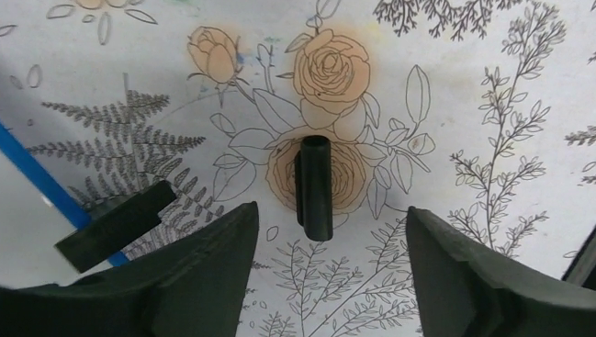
> What depth would a depth sensor at the camera report for the point at x=223, y=56, in inches?
~5.3 in
> For this image, determine the depth of the point at x=370, y=141. [inches]
~5.6 in
> Tell me how far into the scene the point at x=465, y=103 sits, measured from the camera. [inches]
~5.1 in
